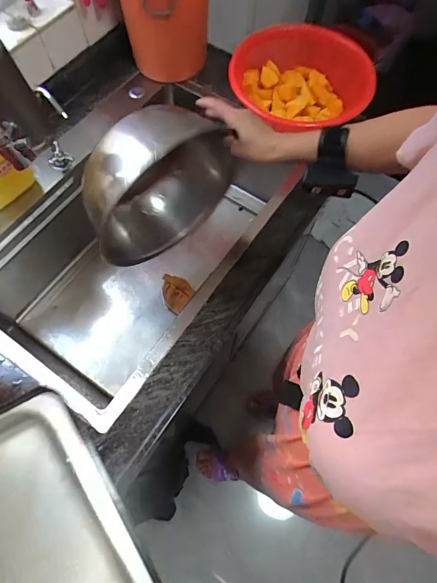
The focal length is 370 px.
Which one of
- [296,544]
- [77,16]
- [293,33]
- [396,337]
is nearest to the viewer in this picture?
[396,337]

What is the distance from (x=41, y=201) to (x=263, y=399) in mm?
920

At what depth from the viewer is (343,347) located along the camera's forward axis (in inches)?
11.51

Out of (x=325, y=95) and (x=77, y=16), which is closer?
(x=77, y=16)

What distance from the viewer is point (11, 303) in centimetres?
75.8

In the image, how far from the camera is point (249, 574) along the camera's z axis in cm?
109.2

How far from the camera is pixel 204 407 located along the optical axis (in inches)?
49.46

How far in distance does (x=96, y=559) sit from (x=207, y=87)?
859 mm

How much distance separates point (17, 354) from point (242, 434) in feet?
2.752

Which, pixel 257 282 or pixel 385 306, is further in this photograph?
pixel 257 282

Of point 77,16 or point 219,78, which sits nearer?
point 77,16

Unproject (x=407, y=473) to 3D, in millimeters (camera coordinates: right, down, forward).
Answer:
(115, 111, 225)

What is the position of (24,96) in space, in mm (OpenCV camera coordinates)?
(-231, -232, 441)

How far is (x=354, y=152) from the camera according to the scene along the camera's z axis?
490mm

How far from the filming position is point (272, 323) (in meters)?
1.304

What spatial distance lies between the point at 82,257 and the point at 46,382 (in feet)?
1.105

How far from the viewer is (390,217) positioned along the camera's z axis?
0.290m

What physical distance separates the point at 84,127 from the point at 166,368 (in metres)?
0.569

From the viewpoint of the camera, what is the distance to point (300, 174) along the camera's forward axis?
0.730m

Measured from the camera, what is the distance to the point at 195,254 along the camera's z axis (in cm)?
90.5

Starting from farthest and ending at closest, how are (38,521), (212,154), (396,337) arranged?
(212,154), (38,521), (396,337)

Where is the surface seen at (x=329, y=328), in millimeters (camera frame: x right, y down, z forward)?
(98, 32, 325)

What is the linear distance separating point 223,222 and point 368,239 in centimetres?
63.4
